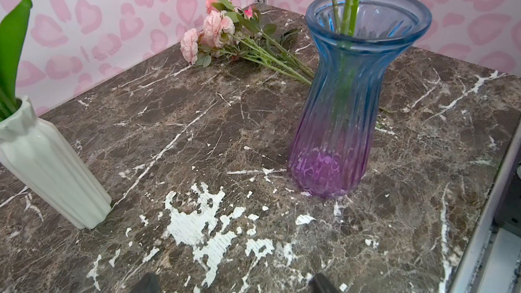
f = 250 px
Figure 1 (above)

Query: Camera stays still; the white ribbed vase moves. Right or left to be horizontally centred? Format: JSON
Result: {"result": "right"}
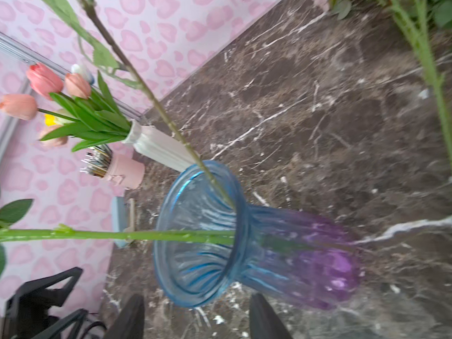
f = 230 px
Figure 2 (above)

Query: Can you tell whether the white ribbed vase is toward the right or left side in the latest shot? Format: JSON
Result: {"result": "left"}
